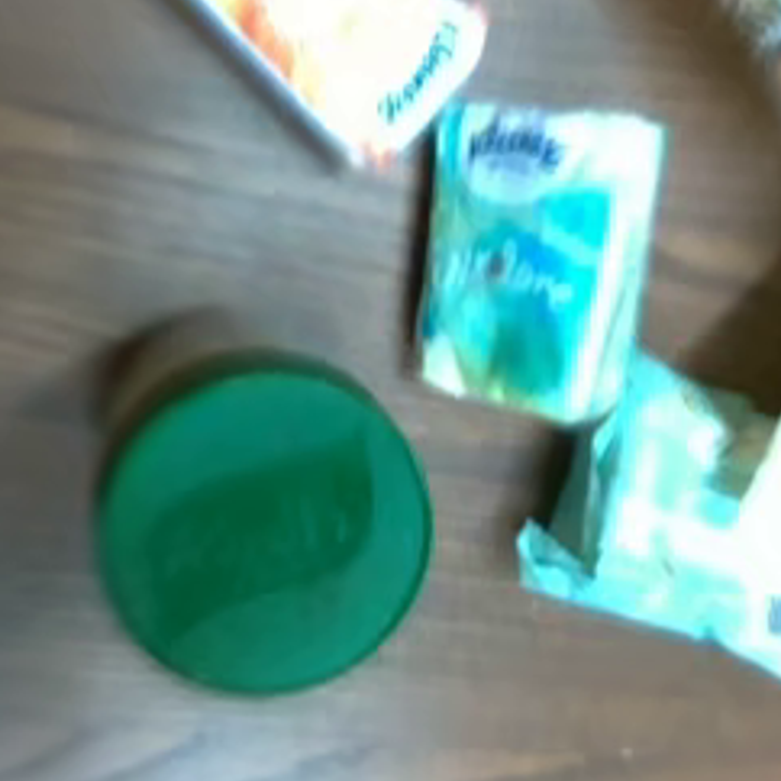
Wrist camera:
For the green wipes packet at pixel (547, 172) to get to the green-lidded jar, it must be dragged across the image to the left.
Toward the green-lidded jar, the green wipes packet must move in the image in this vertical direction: down.
